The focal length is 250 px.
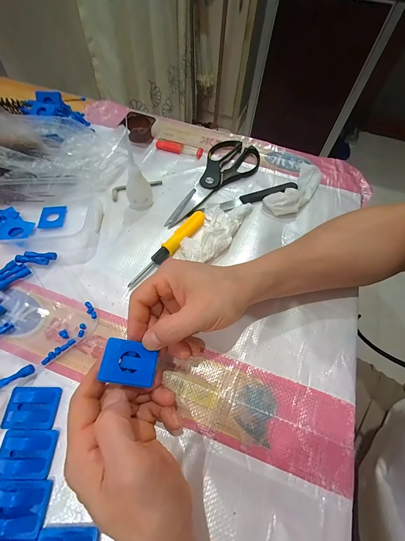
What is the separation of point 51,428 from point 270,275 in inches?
9.64

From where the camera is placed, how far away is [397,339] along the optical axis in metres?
1.083

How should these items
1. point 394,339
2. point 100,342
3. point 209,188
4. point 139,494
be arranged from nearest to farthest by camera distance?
point 139,494 < point 100,342 < point 209,188 < point 394,339

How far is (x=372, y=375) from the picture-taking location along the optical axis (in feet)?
1.487

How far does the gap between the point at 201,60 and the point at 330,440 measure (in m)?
1.842

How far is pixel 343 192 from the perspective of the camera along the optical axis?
1.335 ft

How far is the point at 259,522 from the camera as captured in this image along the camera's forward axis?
196mm

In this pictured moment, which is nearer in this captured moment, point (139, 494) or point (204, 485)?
point (139, 494)

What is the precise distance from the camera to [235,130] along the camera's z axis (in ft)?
6.168

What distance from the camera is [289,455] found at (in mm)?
218

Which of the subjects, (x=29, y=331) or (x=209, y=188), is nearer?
(x=29, y=331)

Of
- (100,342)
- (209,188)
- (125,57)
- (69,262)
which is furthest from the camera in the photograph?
(125,57)

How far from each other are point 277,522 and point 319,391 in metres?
0.110

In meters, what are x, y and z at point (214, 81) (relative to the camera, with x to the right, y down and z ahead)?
(0.076, -1.189, 1.545)

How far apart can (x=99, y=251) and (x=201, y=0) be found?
1.531m

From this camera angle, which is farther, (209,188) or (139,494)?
(209,188)

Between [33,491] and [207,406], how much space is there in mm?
152

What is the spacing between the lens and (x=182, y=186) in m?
0.397

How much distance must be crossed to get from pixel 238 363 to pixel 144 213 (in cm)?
24.3

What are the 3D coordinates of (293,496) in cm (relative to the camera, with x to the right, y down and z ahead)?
(7.6, 18.9, 20.5)

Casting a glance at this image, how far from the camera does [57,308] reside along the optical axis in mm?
278

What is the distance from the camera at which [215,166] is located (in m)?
0.400

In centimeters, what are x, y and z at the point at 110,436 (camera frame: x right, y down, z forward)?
(-5.7, 10.3, 15.3)
